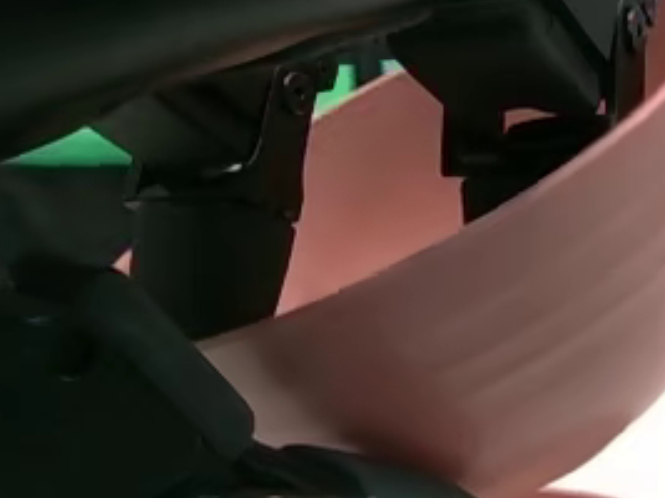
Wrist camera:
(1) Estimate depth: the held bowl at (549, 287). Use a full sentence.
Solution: Measured from the camera, the held bowl at (549, 287) is 12.2 cm away.
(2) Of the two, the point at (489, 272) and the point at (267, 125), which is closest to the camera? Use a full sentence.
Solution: In the depth comparison of the point at (489, 272) and the point at (267, 125), the closer one is the point at (489, 272).
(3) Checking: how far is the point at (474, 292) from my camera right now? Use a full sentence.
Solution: From the viewpoint of this photo, the point at (474, 292) is 11.8 cm away.
